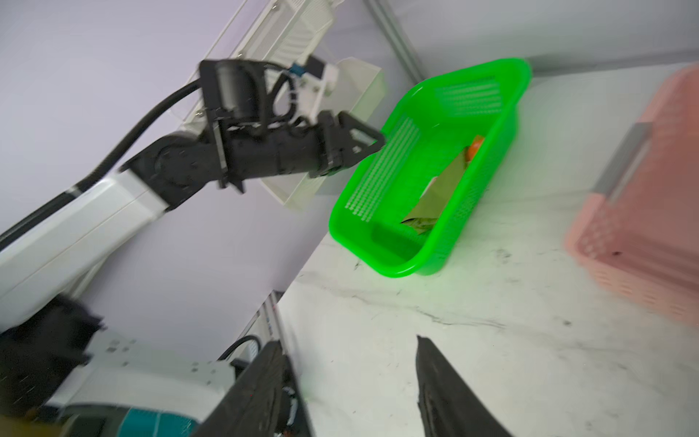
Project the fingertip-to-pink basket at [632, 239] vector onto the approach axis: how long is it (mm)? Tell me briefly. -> The pink basket at [632, 239] is 155 millimeters ahead.
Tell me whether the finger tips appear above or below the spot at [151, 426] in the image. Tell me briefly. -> In the image, the finger tips are above the spot at [151, 426].
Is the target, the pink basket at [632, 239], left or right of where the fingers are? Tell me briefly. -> Looks like right.
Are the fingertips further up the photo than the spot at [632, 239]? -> No.
